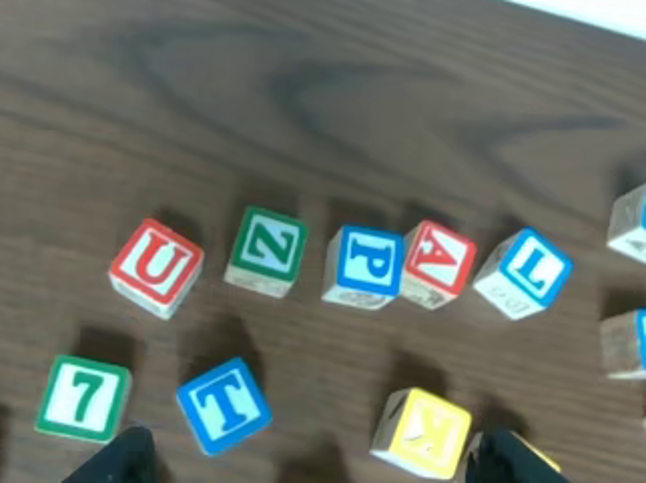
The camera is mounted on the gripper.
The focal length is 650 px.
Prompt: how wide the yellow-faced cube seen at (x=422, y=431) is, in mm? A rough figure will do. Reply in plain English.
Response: Probably around 36 millimetres.

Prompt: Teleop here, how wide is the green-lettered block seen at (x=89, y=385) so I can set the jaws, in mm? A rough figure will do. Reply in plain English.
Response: Around 30 millimetres across.

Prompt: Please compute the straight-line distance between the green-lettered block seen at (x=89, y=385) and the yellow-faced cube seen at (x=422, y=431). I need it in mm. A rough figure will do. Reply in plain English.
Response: Approximately 139 millimetres.

